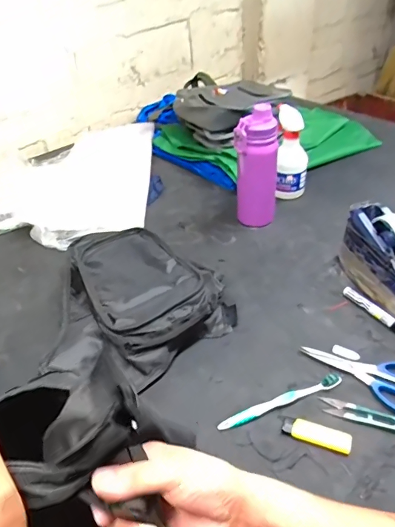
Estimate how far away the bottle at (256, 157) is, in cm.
82.6
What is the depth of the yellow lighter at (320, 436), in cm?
51.5
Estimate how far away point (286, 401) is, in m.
0.549
